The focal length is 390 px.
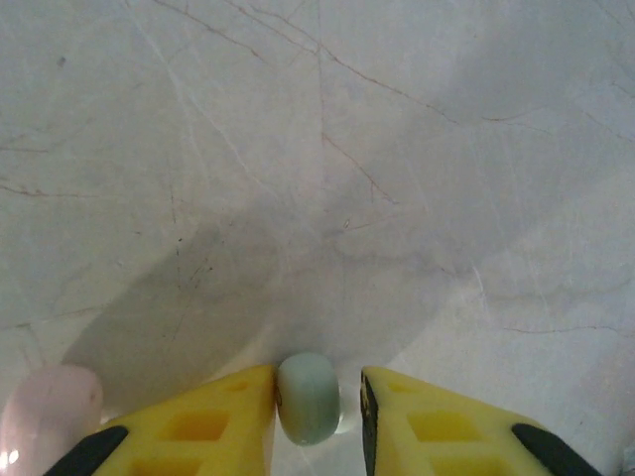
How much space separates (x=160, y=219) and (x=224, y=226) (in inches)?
0.50

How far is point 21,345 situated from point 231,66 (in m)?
0.06

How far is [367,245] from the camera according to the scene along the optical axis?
0.322ft

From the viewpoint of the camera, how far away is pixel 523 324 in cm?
13.9

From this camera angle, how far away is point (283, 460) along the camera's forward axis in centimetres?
10.3

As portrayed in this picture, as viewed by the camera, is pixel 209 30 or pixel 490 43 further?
pixel 490 43

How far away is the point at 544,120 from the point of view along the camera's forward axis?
11.7 centimetres

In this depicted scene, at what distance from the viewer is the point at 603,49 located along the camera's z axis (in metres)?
0.12

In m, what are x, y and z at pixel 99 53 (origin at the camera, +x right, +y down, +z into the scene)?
(-0.035, -0.031, 0.063)

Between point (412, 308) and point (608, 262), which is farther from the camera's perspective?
point (608, 262)

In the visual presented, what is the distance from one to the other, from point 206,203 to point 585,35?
12.3cm

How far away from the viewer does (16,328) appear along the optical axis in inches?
2.66

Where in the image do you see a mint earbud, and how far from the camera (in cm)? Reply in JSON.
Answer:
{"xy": [308, 397], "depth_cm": 8.3}

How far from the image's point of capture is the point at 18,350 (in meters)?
0.07

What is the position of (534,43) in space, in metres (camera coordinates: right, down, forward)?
(0.062, -0.055, 0.107)

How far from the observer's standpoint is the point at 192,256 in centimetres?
7.9

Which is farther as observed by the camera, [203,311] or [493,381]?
[493,381]

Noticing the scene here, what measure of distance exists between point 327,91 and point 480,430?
0.231 feet
